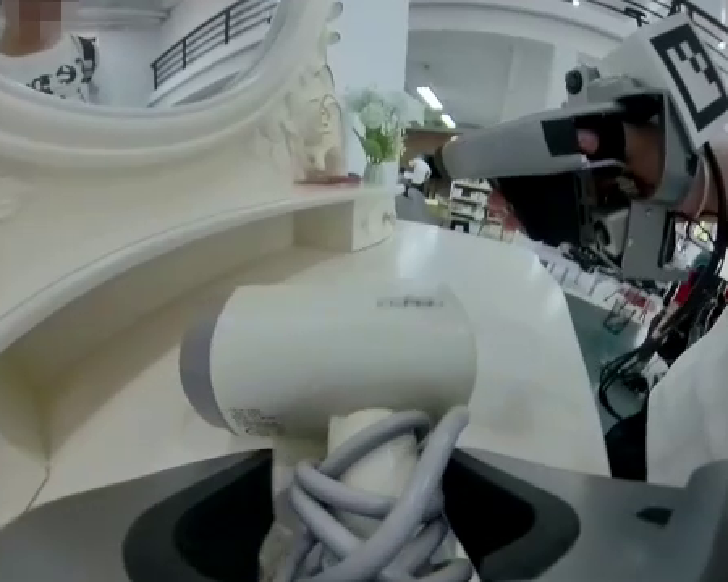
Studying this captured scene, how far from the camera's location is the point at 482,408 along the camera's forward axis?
12.8 cm

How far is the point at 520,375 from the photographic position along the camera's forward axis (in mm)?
153

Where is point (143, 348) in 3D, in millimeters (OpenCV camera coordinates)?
(-188, 42, 162)

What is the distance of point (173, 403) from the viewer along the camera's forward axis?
11.9 centimetres

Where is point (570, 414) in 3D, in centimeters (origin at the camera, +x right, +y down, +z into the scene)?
(13.8, 7.6, 11.9)

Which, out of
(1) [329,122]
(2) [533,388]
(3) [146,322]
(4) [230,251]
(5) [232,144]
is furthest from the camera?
(1) [329,122]

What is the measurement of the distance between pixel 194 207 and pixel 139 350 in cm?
15.6

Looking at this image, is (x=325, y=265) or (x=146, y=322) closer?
(x=146, y=322)

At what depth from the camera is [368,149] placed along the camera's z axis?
0.493 metres

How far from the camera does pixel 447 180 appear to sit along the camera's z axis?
0.459 ft

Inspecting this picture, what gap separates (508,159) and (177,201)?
0.282 meters

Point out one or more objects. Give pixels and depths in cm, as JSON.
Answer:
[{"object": "dryer", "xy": [340, 358], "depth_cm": 7.4}]

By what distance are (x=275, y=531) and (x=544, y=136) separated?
215 millimetres

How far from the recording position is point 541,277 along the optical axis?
0.338m

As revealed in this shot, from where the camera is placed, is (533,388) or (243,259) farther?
(243,259)

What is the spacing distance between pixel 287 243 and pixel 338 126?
23.0 cm

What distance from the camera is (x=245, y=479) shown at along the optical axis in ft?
0.183

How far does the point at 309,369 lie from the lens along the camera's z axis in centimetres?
7.4
